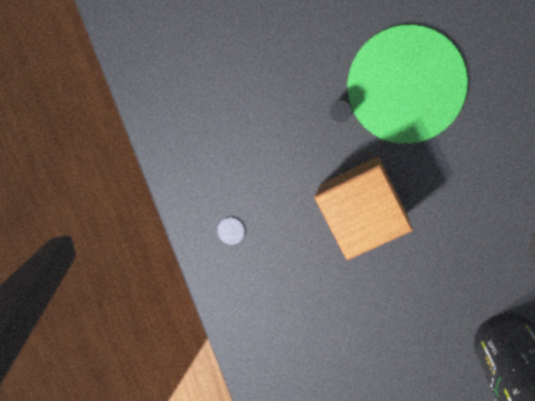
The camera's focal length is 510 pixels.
does the gripper need to shift right to line up with the cap located at (340, 111) yes
Gripper vs the bottle in the camera picture: move up or move down to point straight at it? Answer in a sentence. From the wrist cam's viewpoint, getting the tool on the bottle means going down.
How much reach is still needed along the approach axis to get level with the coaster located at (407, 83)? Answer in a sentence. Projected onto the approach axis, the distance from the fingertips to the coaster located at (407, 83) comes to 11.4 in.
Exercise: find the lateral displacement from the fingertips to the coaster located at (407, 83). Answer in a sentence. To be in line with the coaster located at (407, 83), the fingertips should slide 3.3 in right.
How far is it from the fingertips to point (383, 285)? Answer in a sentence. Point (383, 285) lies roughly 13.2 in from the fingertips.
